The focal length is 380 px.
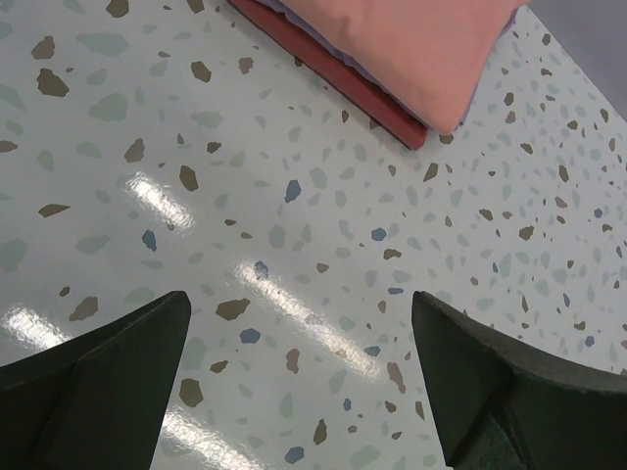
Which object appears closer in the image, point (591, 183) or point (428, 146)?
point (428, 146)

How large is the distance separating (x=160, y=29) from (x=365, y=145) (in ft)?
0.649

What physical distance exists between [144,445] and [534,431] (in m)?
0.102

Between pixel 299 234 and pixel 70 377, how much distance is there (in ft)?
0.825

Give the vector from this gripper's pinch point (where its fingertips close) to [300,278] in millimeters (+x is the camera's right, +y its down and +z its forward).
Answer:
(-8, 9, 171)

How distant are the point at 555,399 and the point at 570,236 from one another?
0.463 m

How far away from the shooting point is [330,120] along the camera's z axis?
35.0cm

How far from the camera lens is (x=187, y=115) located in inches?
11.94

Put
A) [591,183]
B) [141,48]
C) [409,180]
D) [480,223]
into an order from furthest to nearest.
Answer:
1. [591,183]
2. [480,223]
3. [409,180]
4. [141,48]

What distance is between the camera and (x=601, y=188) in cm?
47.7

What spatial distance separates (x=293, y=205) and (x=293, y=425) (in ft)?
0.584

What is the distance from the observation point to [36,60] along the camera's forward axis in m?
0.270

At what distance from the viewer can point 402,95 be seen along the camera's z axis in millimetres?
309

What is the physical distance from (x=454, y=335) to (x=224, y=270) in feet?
0.732

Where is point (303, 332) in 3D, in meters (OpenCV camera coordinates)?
(-0.014, 0.077, 0.314)

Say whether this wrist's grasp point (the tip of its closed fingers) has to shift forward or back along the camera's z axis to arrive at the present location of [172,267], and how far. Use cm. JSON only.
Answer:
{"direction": "forward", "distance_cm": 13.6}

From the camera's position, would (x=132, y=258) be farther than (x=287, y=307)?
No

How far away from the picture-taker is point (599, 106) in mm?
498

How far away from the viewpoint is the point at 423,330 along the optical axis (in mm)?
132

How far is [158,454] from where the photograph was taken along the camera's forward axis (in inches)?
10.40

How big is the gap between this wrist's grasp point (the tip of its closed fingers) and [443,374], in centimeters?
5.9

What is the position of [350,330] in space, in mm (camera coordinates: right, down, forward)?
(26, 79, 329)

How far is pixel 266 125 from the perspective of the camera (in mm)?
327

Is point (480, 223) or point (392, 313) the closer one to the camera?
point (392, 313)

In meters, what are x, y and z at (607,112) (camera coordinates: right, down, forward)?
(0.384, -0.168, 0.504)

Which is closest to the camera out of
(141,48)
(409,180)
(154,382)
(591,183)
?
(154,382)

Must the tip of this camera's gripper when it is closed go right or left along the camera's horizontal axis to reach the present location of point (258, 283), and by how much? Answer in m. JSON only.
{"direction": "left", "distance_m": 0.041}
